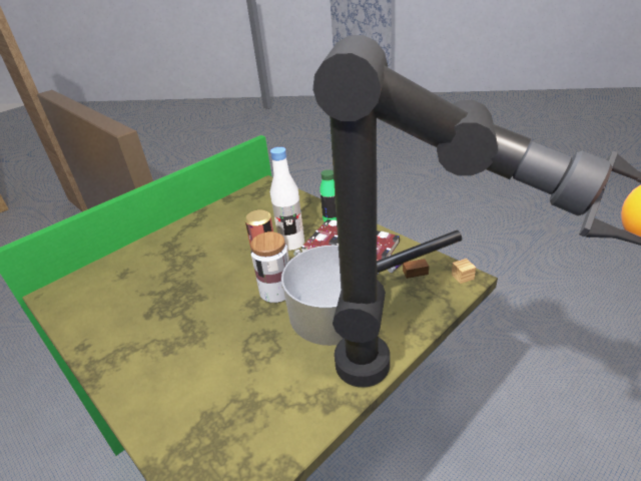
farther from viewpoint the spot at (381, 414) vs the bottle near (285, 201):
The spot at (381, 414).
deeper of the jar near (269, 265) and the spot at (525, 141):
The jar near (269, 265).
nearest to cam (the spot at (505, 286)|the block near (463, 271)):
The block near (463, 271).
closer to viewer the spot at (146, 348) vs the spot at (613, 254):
The spot at (146, 348).
